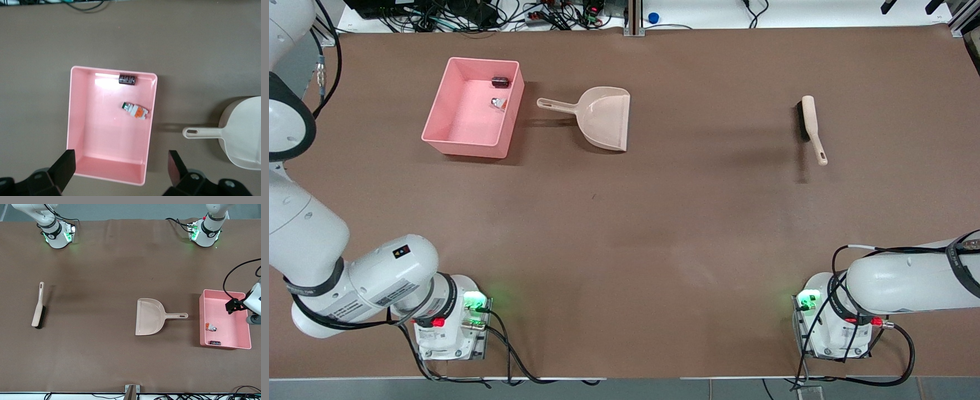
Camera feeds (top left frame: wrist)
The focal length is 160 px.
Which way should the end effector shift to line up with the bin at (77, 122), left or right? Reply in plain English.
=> Left, as far as I can tell.
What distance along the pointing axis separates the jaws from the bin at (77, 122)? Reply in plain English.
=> The bin at (77, 122): 0.344 metres.
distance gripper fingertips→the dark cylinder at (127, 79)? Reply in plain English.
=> The dark cylinder at (127, 79) is 0.363 metres away.
